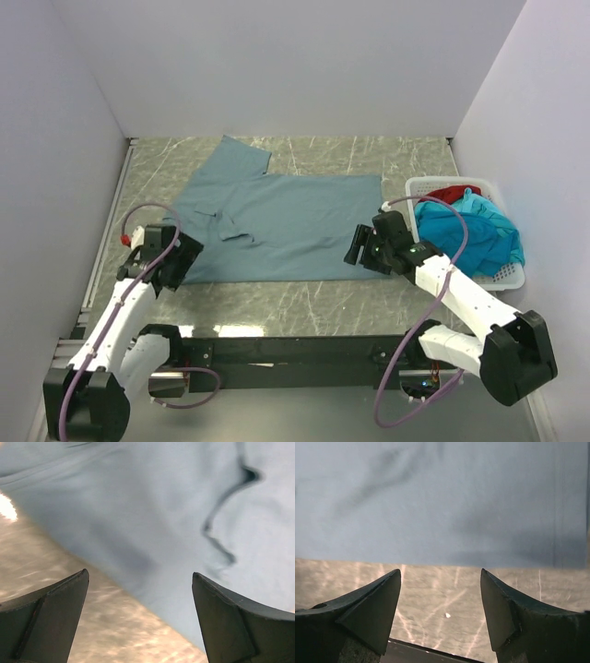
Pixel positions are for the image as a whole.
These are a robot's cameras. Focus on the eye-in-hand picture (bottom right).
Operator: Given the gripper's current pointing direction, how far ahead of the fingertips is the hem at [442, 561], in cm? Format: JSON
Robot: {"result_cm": 5.1}
